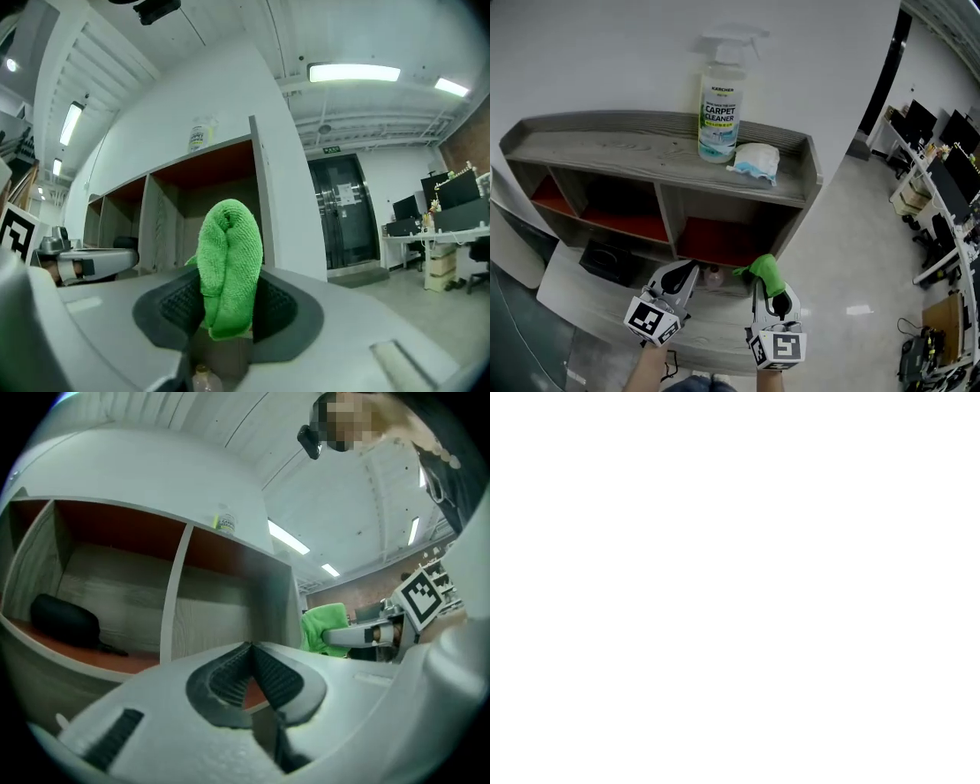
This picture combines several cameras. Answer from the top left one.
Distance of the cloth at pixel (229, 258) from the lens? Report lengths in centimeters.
Roughly 7.8 cm from the viewpoint.
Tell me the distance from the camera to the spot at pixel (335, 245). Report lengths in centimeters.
Roughly 232.9 cm from the viewpoint.
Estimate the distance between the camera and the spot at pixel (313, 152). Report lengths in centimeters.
Approximately 248.7 cm.
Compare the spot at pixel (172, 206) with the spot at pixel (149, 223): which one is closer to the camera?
Going with the spot at pixel (149, 223).
